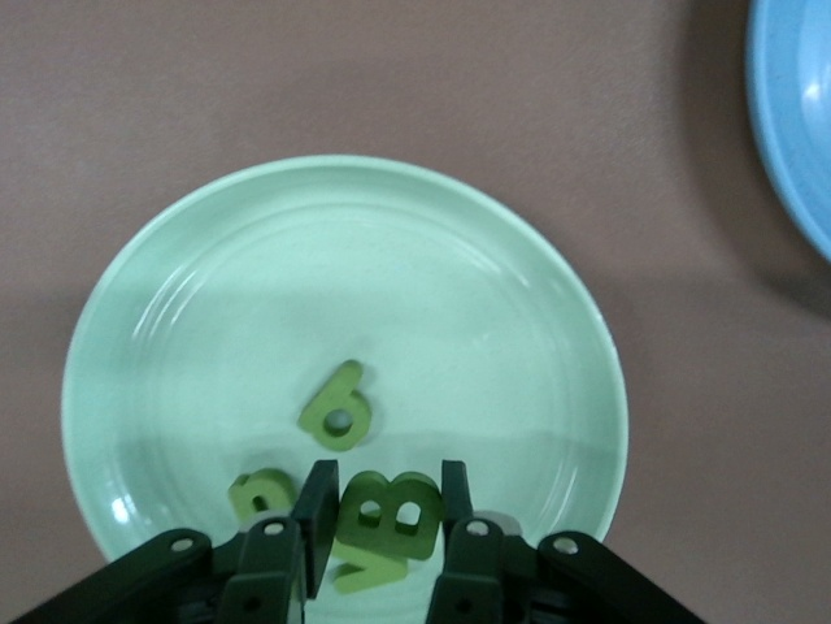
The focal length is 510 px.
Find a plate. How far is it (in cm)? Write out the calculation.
Pixel: (299, 267)
Edges: (68, 362), (611, 342)
Span in the image = sqrt((611 - 68)^2 + (362 - 342)^2) = 543 px
Actual span ≈ 18.3 cm
Depth = focal length * actual span / span in the image = 510 * 18.3 / 543 = 17.2 cm
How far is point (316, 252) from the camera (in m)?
0.184
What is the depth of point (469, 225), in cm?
17.1
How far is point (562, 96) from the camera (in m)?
0.177
